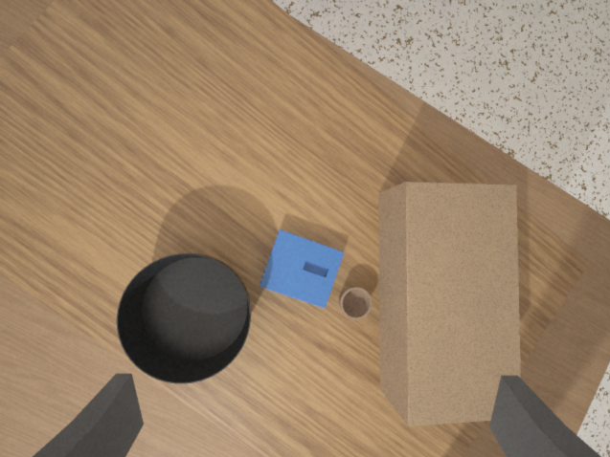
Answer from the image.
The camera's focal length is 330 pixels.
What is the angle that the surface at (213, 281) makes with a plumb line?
90°

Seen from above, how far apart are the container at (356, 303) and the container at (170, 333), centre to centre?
17.1 centimetres

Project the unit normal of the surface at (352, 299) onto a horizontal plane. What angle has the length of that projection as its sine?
0°

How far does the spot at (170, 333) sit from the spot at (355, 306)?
20.1 centimetres

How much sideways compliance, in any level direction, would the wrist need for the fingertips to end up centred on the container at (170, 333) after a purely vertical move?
9.2 centimetres

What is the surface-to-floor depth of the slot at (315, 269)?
0.6 centimetres

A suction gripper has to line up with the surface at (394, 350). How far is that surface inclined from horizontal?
90°

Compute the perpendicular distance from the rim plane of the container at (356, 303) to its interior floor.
1.6 centimetres

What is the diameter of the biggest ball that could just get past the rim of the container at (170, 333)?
11.7 centimetres

